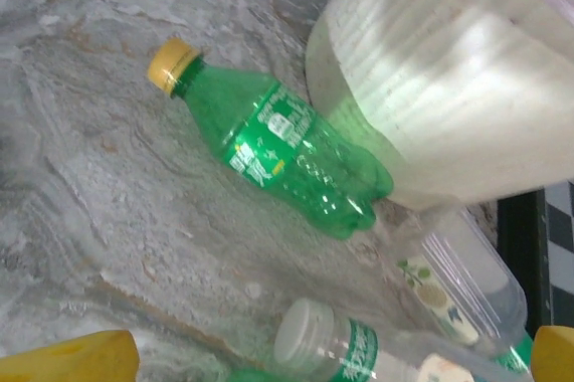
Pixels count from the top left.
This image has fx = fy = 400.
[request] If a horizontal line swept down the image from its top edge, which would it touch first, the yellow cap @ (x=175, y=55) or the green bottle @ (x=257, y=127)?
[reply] the yellow cap
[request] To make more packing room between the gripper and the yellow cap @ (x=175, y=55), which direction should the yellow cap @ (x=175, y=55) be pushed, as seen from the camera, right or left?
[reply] left
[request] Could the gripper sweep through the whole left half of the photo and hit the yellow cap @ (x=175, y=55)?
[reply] yes
